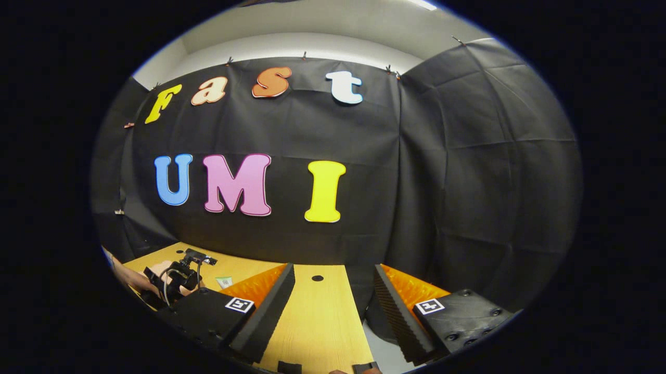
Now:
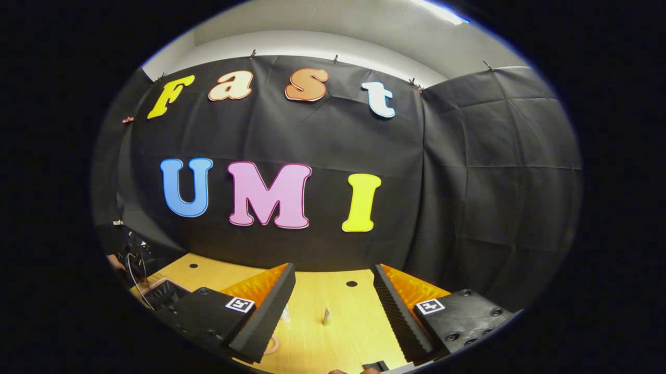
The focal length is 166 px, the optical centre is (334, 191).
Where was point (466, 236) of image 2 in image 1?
[449, 230]
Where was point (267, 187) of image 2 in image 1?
[233, 176]
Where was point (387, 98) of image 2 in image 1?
[354, 86]
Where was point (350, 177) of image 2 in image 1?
[311, 165]
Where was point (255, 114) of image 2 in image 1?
[226, 113]
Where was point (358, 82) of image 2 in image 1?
[323, 74]
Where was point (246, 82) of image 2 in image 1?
[221, 87]
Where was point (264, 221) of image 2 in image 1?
[232, 208]
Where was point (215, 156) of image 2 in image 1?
[195, 151]
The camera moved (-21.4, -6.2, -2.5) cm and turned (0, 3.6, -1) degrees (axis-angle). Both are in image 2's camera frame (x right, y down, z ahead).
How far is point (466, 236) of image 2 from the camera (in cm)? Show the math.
Match in image 1: (449, 230)
Lens distortion: too large to triangulate
Estimated depth: about 57.8 cm
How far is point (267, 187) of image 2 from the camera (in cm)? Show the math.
Match in image 1: (233, 176)
Lens distortion: too large to triangulate
Estimated depth: about 64.1 cm
